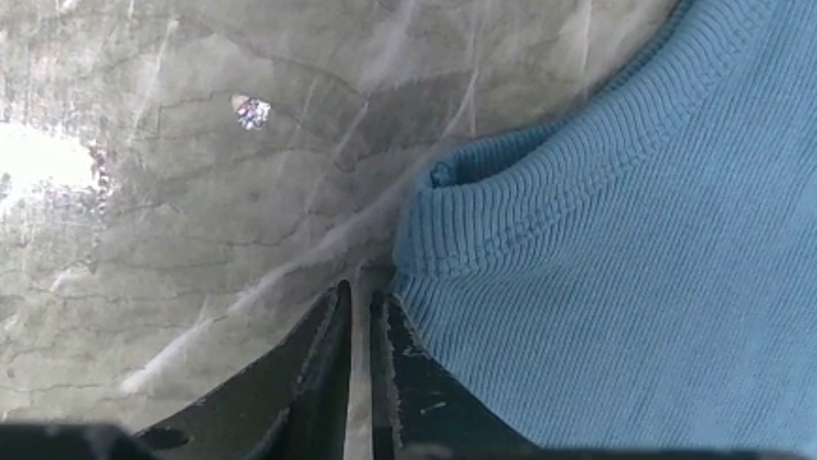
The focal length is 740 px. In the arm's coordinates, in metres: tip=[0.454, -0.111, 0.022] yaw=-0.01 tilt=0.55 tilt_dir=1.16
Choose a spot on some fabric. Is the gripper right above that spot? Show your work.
Fabric: pixel (737, 256)
Spot straight below the gripper: (353, 289)
Offset right in the image ≈ 0.094 m
Offset up in the image ≈ -0.001 m
Image right, in the arm's axes = (cos(yaw), sin(yaw)) = (cos(-0.01), sin(-0.01)) = (1.000, -0.010)
Image up, in the arm's axes = (-sin(yaw), cos(yaw)) = (0.010, 1.000)
Move = offset right * image right + offset up * image up = 0.094 * (1.000, -0.010) + (-0.001) * (0.010, 1.000) = (0.094, -0.002) m
New position = tip + move = (0.454, -0.111) + (0.094, -0.002) = (0.548, -0.113) m
Length of the move = sqrt(0.094^2 + (-0.002)^2) = 0.094 m
Lined up (within 0.02 m)? 0.094 >= 0.02, so no
